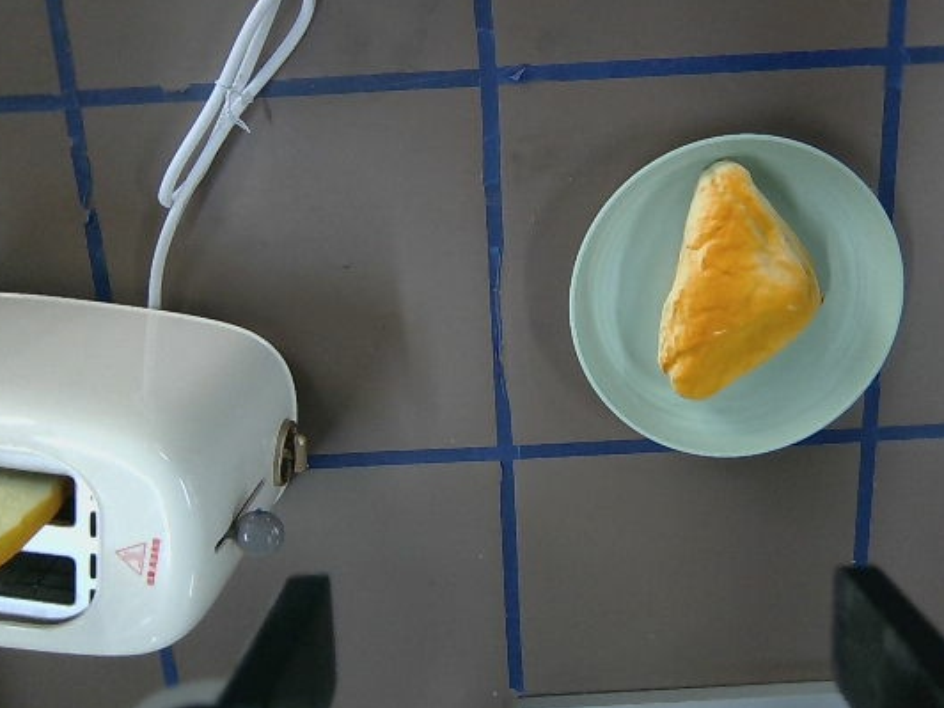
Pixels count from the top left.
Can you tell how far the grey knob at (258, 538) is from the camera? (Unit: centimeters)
The grey knob at (258, 538) sits about 39.5cm away.
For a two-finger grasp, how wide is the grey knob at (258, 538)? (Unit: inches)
That'd be about 0.9in.
